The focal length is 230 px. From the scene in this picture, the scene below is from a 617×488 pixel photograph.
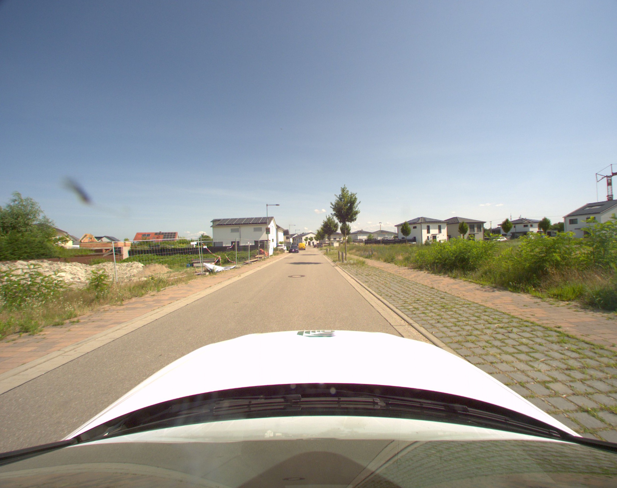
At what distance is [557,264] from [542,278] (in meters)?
0.62

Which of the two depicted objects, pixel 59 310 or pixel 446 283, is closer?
pixel 59 310

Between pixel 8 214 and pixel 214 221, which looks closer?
pixel 8 214

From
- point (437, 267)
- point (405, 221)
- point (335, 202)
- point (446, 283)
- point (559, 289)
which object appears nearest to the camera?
point (559, 289)

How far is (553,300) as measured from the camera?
16.3 feet

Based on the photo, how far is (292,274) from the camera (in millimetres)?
11979

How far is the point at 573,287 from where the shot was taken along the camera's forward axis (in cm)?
512

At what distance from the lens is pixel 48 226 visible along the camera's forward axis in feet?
106

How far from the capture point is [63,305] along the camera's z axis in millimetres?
5432

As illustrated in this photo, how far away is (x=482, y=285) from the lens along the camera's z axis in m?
6.85

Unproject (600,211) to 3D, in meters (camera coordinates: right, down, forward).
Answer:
(66.82, -7.05, 53.52)

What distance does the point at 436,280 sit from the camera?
8.21m

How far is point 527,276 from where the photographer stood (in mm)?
6158

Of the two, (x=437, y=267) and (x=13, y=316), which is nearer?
(x=13, y=316)

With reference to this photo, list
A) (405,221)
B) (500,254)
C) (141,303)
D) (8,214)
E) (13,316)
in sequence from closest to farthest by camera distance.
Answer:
(13,316)
(141,303)
(500,254)
(8,214)
(405,221)

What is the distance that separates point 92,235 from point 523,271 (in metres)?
80.9

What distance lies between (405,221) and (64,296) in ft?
175

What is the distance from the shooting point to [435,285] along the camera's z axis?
24.2ft

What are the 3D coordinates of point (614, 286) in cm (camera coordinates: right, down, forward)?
(568, 82, 435)

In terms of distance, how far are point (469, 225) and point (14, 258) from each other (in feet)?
260

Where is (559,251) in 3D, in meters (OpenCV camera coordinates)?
(6.58, 0.22, 6.16)

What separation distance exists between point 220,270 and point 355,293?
353 inches

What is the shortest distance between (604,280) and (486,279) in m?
2.71
